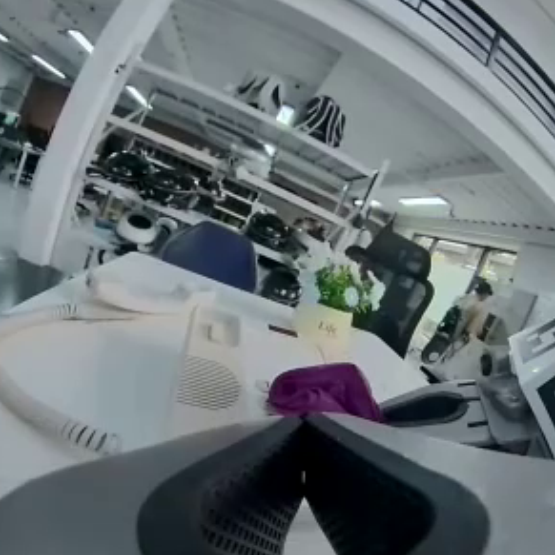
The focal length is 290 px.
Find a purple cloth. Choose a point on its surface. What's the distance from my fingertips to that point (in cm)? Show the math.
Where the fingertips would meet: at (322, 400), depth: about 11.0 cm
Purple cloth: at (330, 388), depth: about 21.3 cm
Forward = object depth - fingertip depth = 21.3 - 11.0 = 10.3 cm
Right of the fingertips: about 1.4 cm
Down from the fingertips: about 4.0 cm
Straight-line distance = sqrt(forward^2 + right^2 + down^2) = sqrt(10.3^2 + 1.4^2 + 4.0^2) = 11.1 cm
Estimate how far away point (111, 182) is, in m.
1.704
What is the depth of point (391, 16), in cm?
159.7
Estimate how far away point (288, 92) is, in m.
3.416
